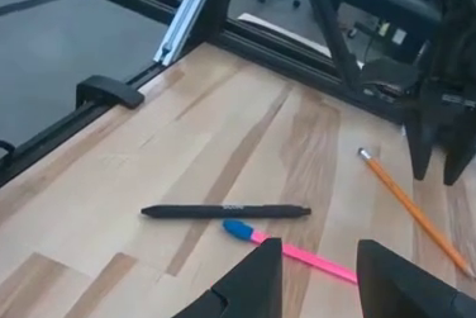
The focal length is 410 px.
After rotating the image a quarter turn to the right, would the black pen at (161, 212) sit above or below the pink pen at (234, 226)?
above
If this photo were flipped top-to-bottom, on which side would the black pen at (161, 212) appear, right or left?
left
